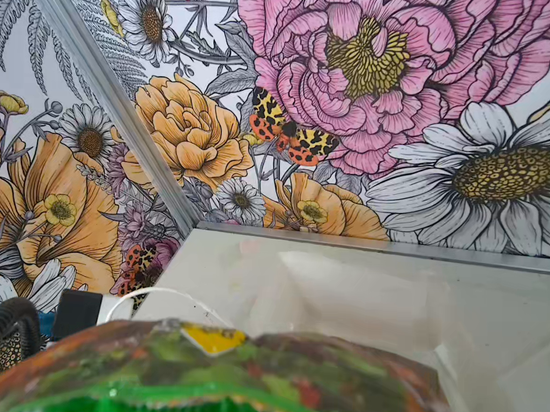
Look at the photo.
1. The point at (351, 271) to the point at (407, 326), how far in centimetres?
12.1
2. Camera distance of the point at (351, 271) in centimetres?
57.0
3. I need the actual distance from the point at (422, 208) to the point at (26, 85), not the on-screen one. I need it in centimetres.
68.8
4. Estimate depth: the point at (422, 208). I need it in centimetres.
54.1
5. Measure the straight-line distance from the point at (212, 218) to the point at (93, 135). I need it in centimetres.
34.1
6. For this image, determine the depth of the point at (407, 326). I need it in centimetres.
47.8
